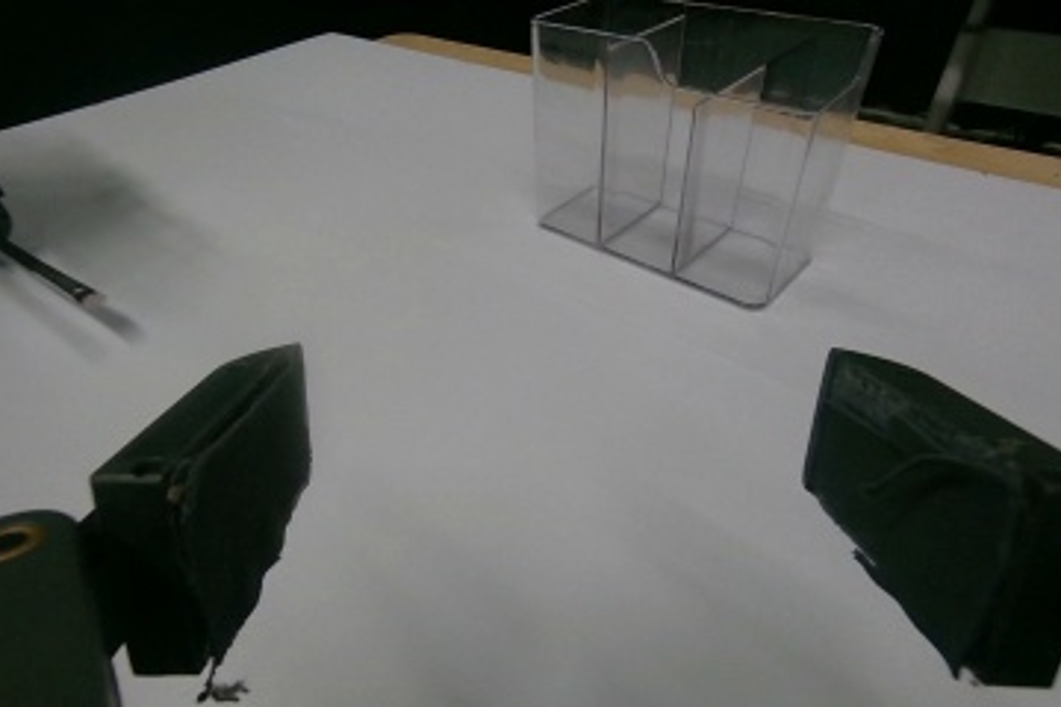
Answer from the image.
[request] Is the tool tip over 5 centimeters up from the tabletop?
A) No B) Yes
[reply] B) Yes
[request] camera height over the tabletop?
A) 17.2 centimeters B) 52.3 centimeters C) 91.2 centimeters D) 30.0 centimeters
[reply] A) 17.2 centimeters
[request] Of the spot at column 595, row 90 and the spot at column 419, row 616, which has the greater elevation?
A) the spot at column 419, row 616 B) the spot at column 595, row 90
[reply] B) the spot at column 595, row 90
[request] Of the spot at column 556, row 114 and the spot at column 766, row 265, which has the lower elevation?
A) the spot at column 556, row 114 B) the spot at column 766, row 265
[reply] B) the spot at column 766, row 265
